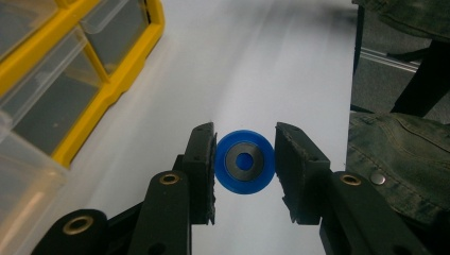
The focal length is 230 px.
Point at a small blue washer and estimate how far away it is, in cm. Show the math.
Position in the image: (244, 166)
Opposite edges: (244, 130), (244, 193)
Size in the image = 193 - 130 = 63 px
Actual size ≈ 2.4 cm
Depth = focal length * actual size / size in the image = 230 * 2.4 / 63 = 8.8 cm
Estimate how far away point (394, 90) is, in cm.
120.8
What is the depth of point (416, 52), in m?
1.301
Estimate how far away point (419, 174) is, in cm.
32.1
